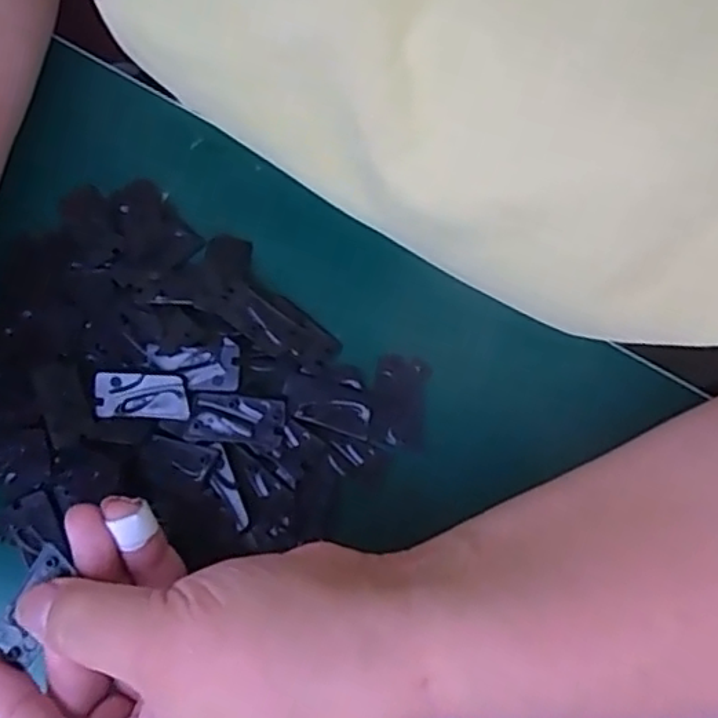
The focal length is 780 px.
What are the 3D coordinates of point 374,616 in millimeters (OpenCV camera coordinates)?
(3, 65, 199)

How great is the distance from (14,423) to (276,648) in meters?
0.143

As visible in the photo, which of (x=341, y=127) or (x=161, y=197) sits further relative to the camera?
(x=161, y=197)

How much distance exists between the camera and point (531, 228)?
0.213 m

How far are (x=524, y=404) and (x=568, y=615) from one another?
9.9cm

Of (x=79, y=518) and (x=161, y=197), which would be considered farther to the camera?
(x=161, y=197)

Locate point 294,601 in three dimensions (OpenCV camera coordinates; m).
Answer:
(-0.017, 0.062, 0.199)

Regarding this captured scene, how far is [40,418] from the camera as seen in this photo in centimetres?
27.3

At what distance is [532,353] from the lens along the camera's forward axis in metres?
0.295

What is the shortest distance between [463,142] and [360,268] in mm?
110

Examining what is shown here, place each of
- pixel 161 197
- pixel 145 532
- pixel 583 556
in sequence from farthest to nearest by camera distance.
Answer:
pixel 161 197 > pixel 145 532 > pixel 583 556

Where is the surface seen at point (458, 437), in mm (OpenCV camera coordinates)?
(35, 29, 290)

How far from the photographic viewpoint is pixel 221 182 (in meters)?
0.311

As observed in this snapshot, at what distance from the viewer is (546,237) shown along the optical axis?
0.695 feet

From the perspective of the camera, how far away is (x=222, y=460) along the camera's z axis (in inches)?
10.79

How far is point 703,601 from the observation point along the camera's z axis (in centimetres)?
20.6

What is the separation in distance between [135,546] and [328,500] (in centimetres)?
7.4

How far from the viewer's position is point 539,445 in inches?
11.21

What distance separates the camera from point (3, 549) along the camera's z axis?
271 mm

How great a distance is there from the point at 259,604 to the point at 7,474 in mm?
129

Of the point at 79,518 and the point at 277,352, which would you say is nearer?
the point at 79,518

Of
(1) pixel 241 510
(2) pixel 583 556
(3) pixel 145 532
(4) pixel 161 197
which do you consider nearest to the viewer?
(2) pixel 583 556

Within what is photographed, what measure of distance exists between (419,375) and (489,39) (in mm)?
137
